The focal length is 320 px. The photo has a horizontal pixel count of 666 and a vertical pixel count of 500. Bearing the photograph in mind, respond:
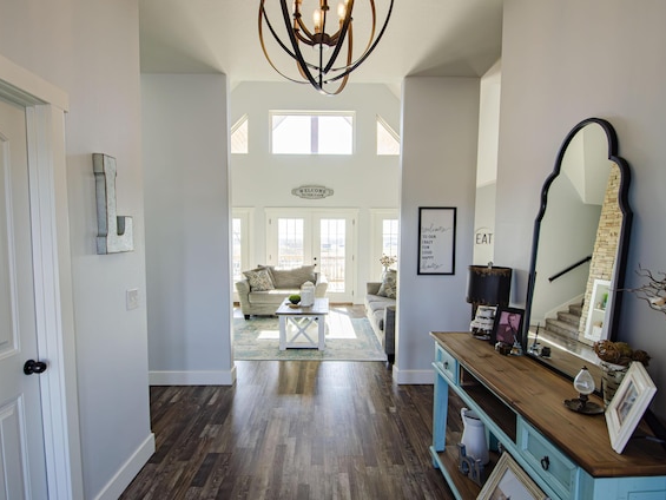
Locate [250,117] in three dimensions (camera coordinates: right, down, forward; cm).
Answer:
(-172, -275, 662)

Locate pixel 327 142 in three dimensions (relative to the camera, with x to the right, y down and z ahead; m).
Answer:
(-0.14, -2.31, 6.88)

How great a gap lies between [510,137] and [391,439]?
2.31 metres

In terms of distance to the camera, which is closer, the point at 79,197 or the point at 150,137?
the point at 79,197

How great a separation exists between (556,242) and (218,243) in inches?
108

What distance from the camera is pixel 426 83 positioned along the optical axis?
324 centimetres

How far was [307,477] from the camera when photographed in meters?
2.06

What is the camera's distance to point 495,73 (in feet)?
10.7

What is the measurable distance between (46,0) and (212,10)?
1.17 meters

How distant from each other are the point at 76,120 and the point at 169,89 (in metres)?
1.81

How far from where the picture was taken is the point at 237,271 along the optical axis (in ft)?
22.9

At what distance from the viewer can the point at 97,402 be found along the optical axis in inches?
67.4

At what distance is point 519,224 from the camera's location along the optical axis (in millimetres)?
2004

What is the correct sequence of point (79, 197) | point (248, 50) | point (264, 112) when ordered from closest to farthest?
point (79, 197)
point (248, 50)
point (264, 112)

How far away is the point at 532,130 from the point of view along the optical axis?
1885 millimetres

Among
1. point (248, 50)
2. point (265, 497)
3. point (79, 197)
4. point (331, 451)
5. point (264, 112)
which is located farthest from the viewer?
point (264, 112)

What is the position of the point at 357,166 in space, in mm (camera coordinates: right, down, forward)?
(518, -1774, 6867)

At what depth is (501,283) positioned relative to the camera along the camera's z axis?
76.9 inches

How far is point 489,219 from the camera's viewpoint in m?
5.99

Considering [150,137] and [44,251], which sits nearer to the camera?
[44,251]

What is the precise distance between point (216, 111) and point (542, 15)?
8.71 ft

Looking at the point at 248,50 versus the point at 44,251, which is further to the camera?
the point at 248,50

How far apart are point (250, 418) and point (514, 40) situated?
339 centimetres
